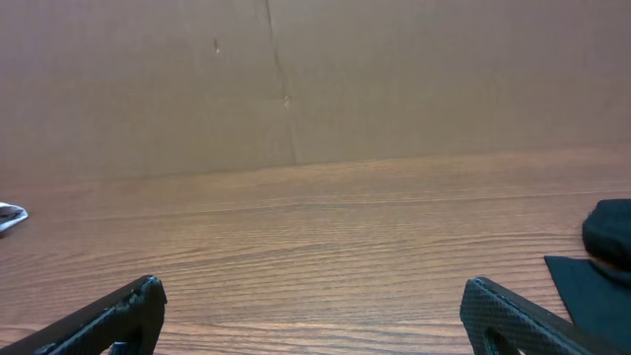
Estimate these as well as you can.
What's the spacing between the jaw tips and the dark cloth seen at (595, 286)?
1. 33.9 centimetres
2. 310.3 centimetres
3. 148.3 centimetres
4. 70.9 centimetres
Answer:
1
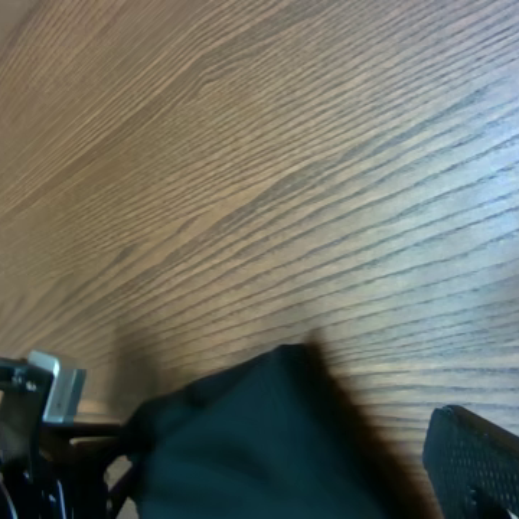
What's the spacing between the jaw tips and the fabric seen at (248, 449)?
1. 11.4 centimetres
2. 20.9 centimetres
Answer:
2
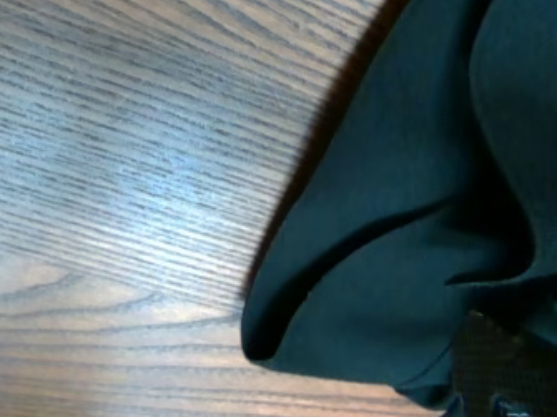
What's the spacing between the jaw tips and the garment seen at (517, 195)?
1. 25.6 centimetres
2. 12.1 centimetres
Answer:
2
